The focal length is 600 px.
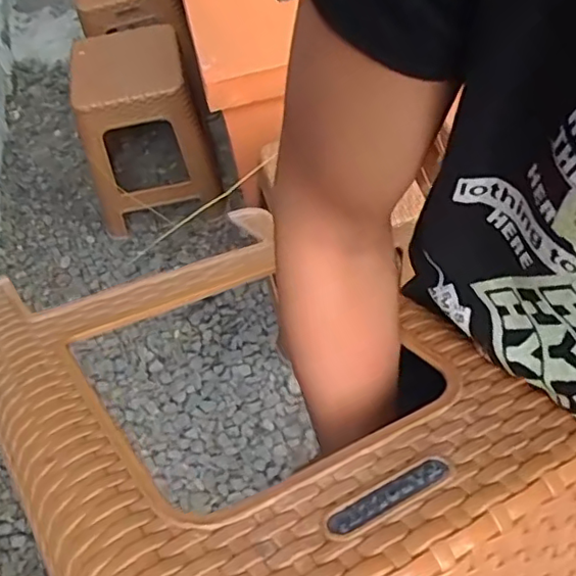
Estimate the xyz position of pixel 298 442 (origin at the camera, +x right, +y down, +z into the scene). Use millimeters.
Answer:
(22, 359, 1436)

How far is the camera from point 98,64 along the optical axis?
1.465 m

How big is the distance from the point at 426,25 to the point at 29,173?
186.5cm

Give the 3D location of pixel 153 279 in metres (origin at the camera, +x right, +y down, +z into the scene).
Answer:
(-0.120, -0.008, 0.530)

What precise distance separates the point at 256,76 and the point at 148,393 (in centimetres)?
80.2

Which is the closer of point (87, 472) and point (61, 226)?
point (87, 472)

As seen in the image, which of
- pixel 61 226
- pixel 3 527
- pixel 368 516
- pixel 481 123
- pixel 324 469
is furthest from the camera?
pixel 61 226

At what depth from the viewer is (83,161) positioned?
189.8 centimetres

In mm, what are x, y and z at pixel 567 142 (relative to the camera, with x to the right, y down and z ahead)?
(96, -51, 213)

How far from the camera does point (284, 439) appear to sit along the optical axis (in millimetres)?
1438

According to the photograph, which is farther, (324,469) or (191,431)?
(191,431)

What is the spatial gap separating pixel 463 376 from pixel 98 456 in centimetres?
21.7

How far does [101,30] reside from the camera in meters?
1.567

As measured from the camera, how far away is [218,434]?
144.5cm

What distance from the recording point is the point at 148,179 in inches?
72.11

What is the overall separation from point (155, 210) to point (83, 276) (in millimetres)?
278

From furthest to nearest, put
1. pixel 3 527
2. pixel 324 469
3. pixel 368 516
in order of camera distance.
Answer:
1. pixel 3 527
2. pixel 324 469
3. pixel 368 516

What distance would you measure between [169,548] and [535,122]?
23.7 cm

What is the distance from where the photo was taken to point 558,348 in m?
0.304

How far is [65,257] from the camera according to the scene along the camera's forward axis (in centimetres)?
167.3

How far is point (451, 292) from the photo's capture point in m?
0.369

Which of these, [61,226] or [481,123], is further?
[61,226]

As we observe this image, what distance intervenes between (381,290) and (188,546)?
0.188 m
